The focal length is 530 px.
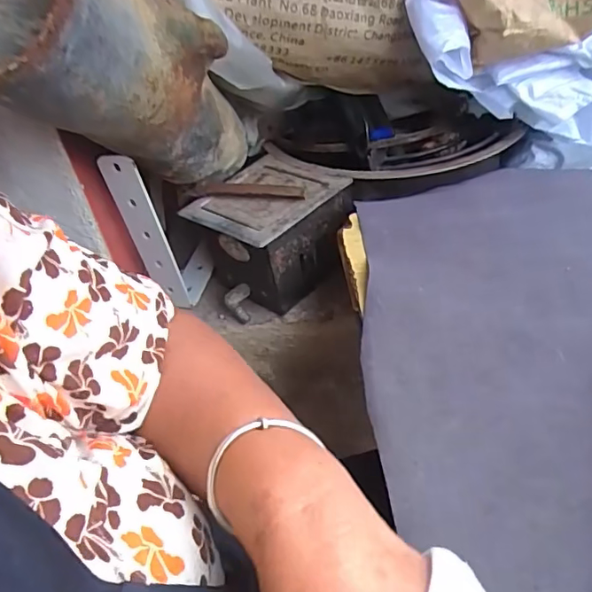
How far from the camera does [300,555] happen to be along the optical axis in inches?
7.69

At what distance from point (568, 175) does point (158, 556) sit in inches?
21.48

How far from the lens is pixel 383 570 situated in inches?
7.68

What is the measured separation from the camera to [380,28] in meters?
0.53

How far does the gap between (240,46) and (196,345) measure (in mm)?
312

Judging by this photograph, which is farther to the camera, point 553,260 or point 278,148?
point 278,148

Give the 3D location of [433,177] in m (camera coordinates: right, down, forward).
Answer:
(0.149, -0.128, 0.574)

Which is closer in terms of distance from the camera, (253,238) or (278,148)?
(253,238)

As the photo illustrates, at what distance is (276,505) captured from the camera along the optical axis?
21.1 cm

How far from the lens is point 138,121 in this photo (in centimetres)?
40.4

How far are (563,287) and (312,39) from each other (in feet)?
1.08

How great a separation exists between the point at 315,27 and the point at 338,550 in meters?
0.47

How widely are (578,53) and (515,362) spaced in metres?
0.37

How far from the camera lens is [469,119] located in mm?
631

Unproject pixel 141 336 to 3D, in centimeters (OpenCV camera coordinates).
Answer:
(-8.4, 2.2, 28.7)

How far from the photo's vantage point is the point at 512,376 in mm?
379

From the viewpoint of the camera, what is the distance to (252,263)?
0.57 metres

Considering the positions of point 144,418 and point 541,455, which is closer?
point 144,418

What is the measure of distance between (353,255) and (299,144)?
0.19 m

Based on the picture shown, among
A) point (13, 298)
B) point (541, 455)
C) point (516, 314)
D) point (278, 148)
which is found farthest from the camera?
point (278, 148)

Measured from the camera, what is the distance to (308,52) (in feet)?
1.75

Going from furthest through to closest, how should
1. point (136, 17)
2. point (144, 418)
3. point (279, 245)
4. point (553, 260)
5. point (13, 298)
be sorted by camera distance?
point (279, 245), point (553, 260), point (136, 17), point (144, 418), point (13, 298)

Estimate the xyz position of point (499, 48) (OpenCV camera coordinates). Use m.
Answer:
(0.200, -0.243, 0.522)
